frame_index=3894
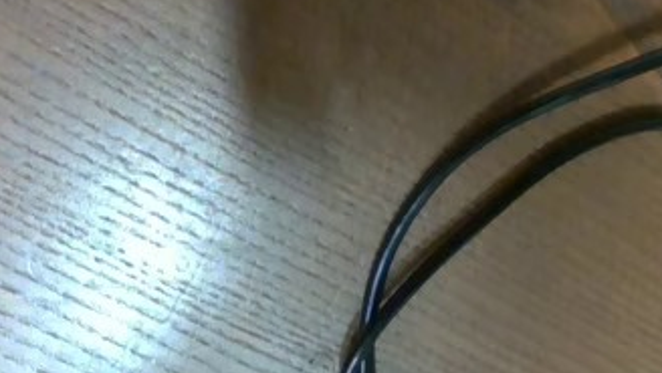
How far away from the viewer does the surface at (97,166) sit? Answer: Approximately 17.5 cm.
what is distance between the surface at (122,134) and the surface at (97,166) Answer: Approximately 1.1 cm.
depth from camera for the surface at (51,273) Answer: Approximately 18.3 cm.
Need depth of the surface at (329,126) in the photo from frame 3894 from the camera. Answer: Approximately 17.2 cm.
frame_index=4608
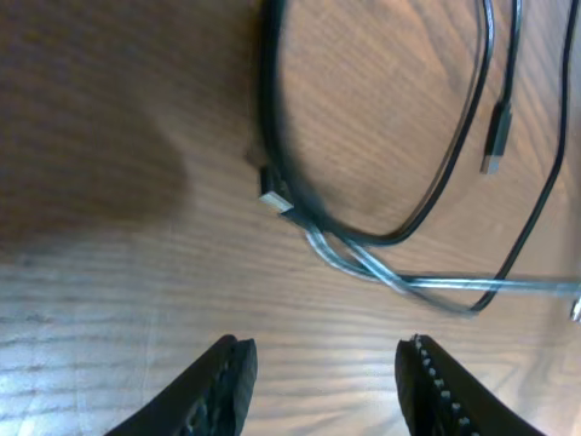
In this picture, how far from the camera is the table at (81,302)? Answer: Approximately 11.5 cm.
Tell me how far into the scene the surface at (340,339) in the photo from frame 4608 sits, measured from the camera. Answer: Approximately 19.4 cm.
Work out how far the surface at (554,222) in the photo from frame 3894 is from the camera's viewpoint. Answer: Approximately 18.0 cm.
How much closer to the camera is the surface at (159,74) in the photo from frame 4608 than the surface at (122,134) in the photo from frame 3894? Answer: 6.1 cm.
